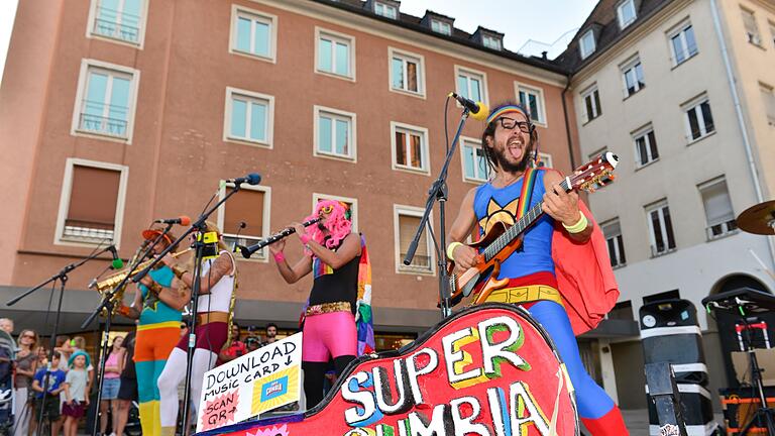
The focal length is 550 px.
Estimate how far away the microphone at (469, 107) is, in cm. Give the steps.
Edges: (448, 96), (489, 112)
Actual size across the view ~ 36.5 cm
Size in the image = sqrt((489 - 448)**2 + (112 - 96)**2) = 44 px
Distance = focal length * actual size / size in the image = 550 * 36.5 / 44 = 456.2 cm
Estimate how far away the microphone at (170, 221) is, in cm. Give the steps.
Edges: (155, 219), (191, 222)
Actual size across the view ~ 33.2 cm
Size in the image = sqrt((191 - 155)**2 + (222 - 219)**2) = 36 px
Distance = focal length * actual size / size in the image = 550 * 33.2 / 36 = 507.2 cm
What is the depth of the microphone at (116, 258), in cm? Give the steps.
Edges: (113, 244), (116, 269)
Actual size across the view ~ 26.1 cm
Size in the image = sqrt((116 - 113)**2 + (269 - 244)**2) = 25 px
Distance = focal length * actual size / size in the image = 550 * 26.1 / 25 = 574.2 cm
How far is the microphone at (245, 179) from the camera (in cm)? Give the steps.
Edges: (227, 179), (261, 179)
Actual size across the view ~ 31.4 cm
Size in the image = 261 - 227 = 34 px
Distance = focal length * actual size / size in the image = 550 * 31.4 / 34 = 507.9 cm
